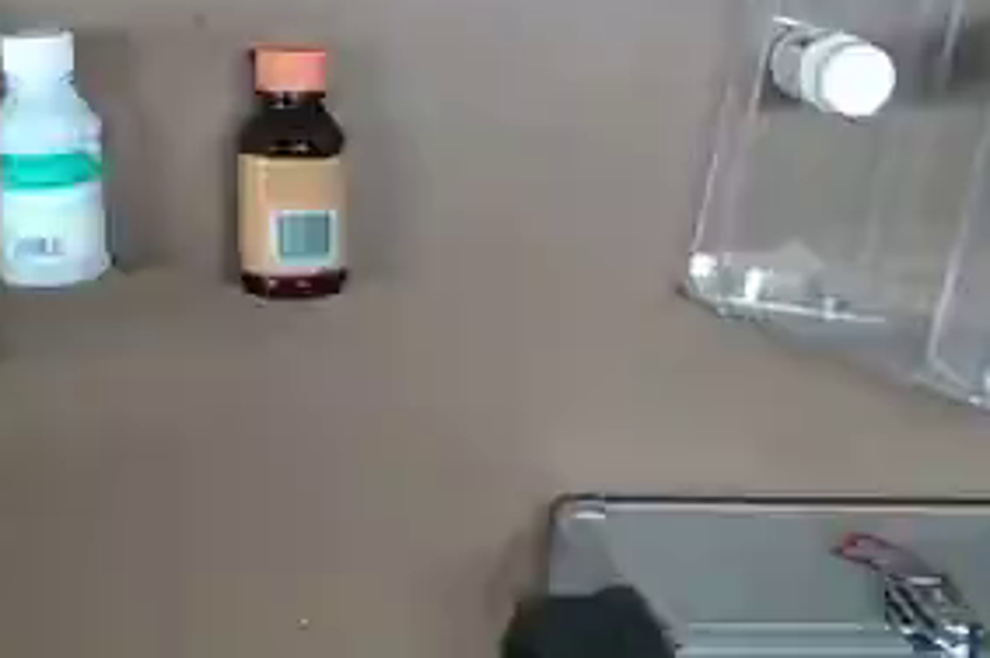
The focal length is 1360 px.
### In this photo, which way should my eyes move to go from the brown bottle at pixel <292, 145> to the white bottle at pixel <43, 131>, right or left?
left

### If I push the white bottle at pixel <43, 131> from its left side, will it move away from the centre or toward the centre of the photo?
toward the centre

